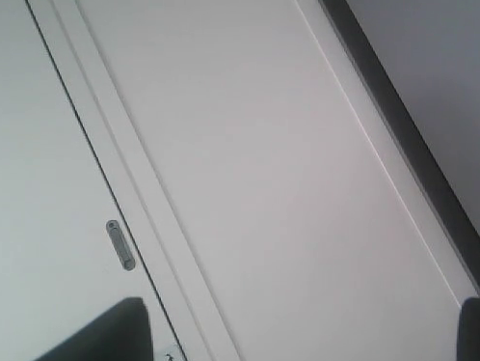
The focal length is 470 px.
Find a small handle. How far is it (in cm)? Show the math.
Location: (120, 244)
Endpoints: (109, 220), (131, 269)
Span in pixels = √((131 - 109)² + (269 - 220)²) = 54 px
Real span ≈ 14.6 cm
Depth = focal length · real span / span in pixels = 470 · 14.6 / 54 = 127.1 cm
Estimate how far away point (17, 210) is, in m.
1.27
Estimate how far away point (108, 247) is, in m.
1.25
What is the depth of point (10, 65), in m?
1.34
